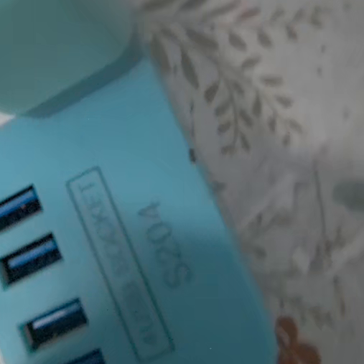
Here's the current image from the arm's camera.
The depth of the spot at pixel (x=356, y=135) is 0.115 m.
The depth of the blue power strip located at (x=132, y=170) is 0.089 m.
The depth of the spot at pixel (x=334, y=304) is 0.116 m.
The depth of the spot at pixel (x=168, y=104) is 0.090 m.
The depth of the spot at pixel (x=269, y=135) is 0.117 m.
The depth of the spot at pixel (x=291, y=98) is 0.116 m.
